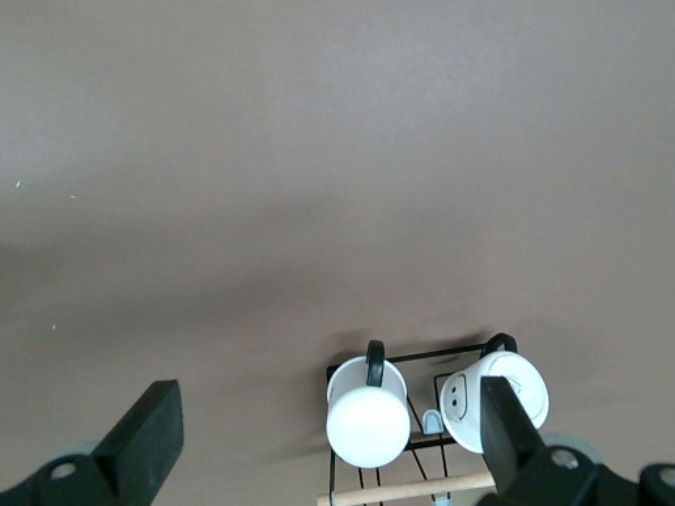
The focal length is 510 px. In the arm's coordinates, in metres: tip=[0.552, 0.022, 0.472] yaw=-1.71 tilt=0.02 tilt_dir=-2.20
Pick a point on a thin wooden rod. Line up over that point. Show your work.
Thin wooden rod: pixel (400, 493)
Spot straight below the gripper: (345, 202)
Gap right in the image ≈ 0.053 m
Gap up in the image ≈ -0.280 m
Image right, in the arm's axes = (cos(yaw), sin(yaw)) = (cos(-1.71), sin(-1.71)) = (-0.139, -0.990)
Image up, in the arm's axes = (-sin(yaw), cos(yaw)) = (0.990, -0.139)
Move = gap right × image right + gap up × image up = 0.053 × (-0.139, -0.990) + (-0.280) × (0.990, -0.139) = (-0.285, -0.014) m
Goal = tip + move = (0.552, 0.022) + (-0.285, -0.014) = (0.267, 0.008) m
Length of the move = √((-0.285)² + (-0.014)²) = 0.285 m
Lined up before moving (within 0.02 m)? 0.285 ≥ 0.02, so no
